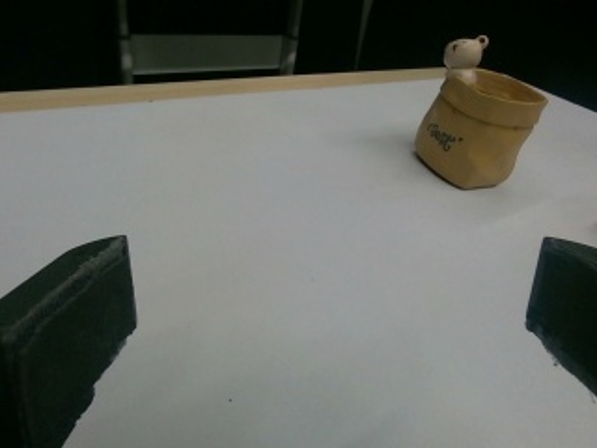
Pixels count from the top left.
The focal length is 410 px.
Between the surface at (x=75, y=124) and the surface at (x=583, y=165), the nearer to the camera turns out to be the surface at (x=75, y=124).
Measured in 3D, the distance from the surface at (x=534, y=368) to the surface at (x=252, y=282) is 15 cm.
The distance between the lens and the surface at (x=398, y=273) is 24 cm.
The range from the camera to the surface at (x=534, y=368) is 20 cm.
